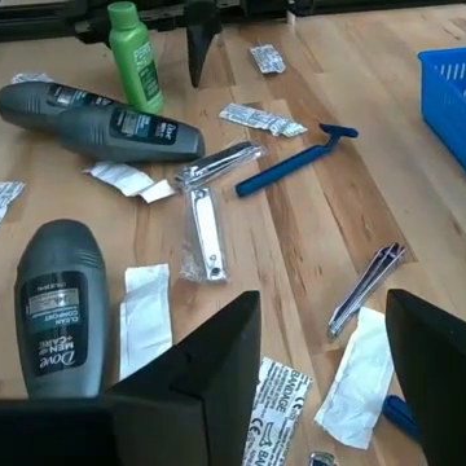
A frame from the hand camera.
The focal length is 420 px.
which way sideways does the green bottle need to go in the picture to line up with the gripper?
Right.
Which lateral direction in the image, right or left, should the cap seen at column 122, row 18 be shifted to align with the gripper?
Right.
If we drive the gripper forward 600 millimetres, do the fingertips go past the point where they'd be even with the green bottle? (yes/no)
Yes.
